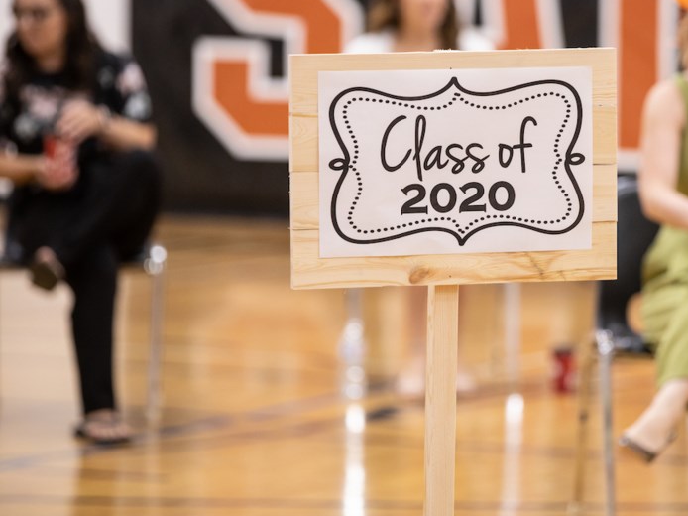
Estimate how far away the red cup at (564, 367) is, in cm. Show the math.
Endpoints: (564, 346), (563, 393)
Actual size ≈ 16.0 cm
Size in the image = √((564 - 563)² + (393 - 346)²) = 47 px
Focal length ≈ 3070 px
Depth = focal length × actual size / size in the image = 3070 × 16.0 / 47 = 1045.1 cm
